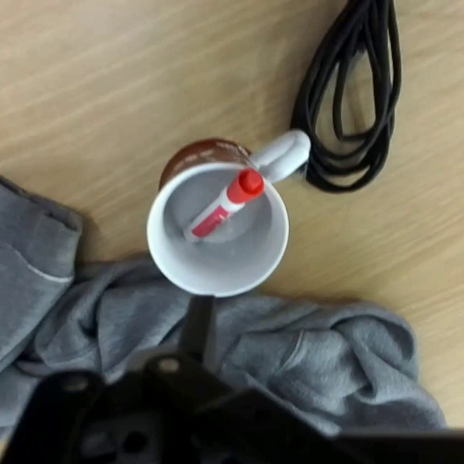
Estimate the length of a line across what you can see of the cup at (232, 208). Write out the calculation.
True size ≈ 8.8 cm
Endpoints: (158, 190), (288, 222)
Size in the image = sqrt((288 - 158)^2 + (222 - 190)^2) = 134 px
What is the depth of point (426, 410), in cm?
45.1
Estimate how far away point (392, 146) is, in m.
0.424
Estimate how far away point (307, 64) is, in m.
0.396
